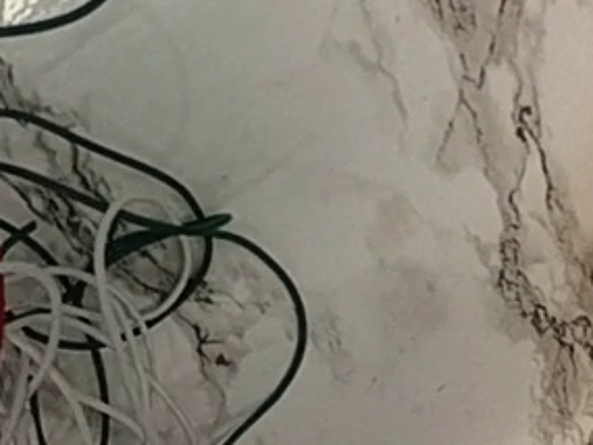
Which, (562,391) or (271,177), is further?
(562,391)

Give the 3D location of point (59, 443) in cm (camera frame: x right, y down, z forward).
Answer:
(-6.1, 6.0, 17.8)

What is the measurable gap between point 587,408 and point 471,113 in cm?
11.1

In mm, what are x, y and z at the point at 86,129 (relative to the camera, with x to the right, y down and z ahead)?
(-48, -21, 158)

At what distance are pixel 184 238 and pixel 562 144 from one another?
0.106 m

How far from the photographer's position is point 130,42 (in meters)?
0.155

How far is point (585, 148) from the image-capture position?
0.193 meters

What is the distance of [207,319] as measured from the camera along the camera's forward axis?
17.8 centimetres

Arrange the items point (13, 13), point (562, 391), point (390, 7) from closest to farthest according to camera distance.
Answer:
point (13, 13) < point (390, 7) < point (562, 391)

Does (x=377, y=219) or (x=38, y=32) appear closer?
(x=38, y=32)

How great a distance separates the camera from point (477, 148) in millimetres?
184

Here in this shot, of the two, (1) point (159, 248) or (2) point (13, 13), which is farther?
(1) point (159, 248)

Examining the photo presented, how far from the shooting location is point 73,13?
15.0 centimetres

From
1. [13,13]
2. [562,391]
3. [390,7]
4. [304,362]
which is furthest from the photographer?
[562,391]

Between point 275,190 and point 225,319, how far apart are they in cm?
3.5

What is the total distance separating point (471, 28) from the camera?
175 millimetres

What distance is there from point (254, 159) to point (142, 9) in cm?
4.4

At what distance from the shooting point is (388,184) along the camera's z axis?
0.591 ft

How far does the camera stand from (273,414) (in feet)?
0.627

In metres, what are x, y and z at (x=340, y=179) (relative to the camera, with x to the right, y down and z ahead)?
(0.011, -0.010, 0.177)

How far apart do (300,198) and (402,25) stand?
0.049 m

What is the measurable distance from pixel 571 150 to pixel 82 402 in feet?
0.486

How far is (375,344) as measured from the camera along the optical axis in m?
0.192
